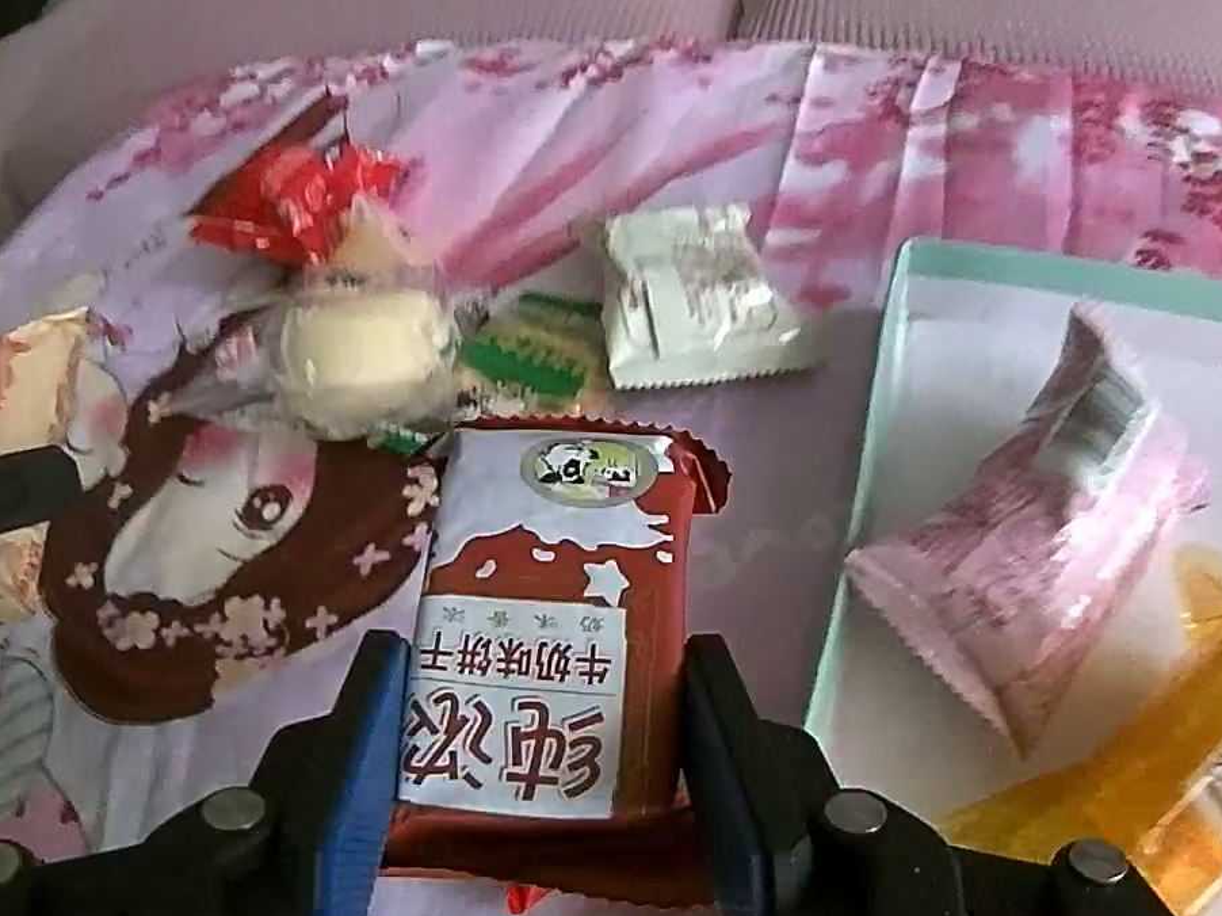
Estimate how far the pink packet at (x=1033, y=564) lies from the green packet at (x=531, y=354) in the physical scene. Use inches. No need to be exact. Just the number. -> 6
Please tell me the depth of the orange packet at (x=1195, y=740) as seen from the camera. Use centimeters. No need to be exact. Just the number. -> 11
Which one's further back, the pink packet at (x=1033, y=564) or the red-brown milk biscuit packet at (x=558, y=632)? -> pink packet
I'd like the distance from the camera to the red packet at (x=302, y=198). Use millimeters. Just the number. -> 308
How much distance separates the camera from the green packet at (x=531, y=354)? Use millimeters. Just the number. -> 257
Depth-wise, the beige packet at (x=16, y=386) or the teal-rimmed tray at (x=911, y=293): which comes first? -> beige packet
